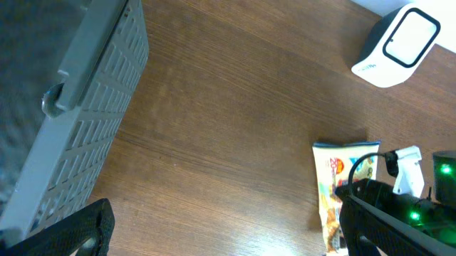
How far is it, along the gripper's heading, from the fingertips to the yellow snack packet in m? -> 0.312
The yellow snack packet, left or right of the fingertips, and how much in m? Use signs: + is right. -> 0.211
